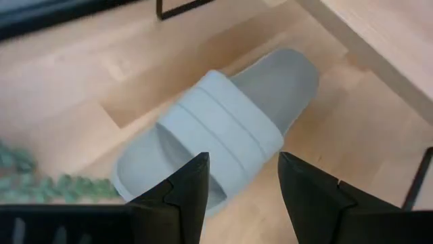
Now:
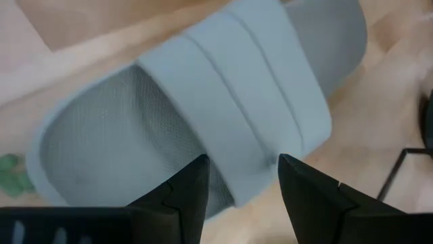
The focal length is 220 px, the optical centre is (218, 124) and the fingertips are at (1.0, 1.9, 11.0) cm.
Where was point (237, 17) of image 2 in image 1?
[203, 89]
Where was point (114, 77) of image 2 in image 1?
[149, 133]
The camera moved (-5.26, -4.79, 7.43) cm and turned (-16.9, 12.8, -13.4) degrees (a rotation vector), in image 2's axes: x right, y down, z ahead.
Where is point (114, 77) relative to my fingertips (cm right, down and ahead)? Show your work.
In image 1: (149, 133)
Lens distortion: small
Without the rotation = (149, 133) rotated by (16.9, -12.8, 13.4) degrees = (93, 39)
Shift in y = 39 - 77 = -38 px
Pixels from centre = 39 - 124 = -85 px
Depth = (focal length * move down - pixels from centre * move ahead) / shift = (220 * (-4.79) - (-85) * 7.43) / (-38) = (-1053.8 - (-631.55)) / (-38) = -422.25 / (-38) = 11.1 cm
Right of the camera = (x - centre x) * depth / focal length = (114 - 218) * 11.1 / 220 = -5.2 cm
Down from the camera = (y - centre y) * depth / focal length = (77 - 124) * 11.1 / 220 = -2.4 cm
From the fingertips = (right, down, depth) - fingertips = (-5.2, -2.4, 11.1) - (1.0, 1.9, 11.0) = (-6.2, -4.3, 0.1) cm
If I closed now, would that point be between the fingertips? no
